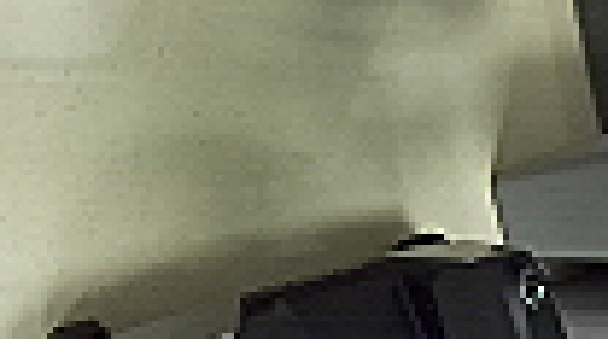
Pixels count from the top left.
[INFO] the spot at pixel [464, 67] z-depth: 119.8 centimetres
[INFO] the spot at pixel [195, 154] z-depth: 82.1 centimetres
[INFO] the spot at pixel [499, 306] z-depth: 70.5 centimetres
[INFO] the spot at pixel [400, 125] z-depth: 105.8 centimetres
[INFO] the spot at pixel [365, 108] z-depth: 101.6 centimetres
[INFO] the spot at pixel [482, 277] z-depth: 70.4 centimetres
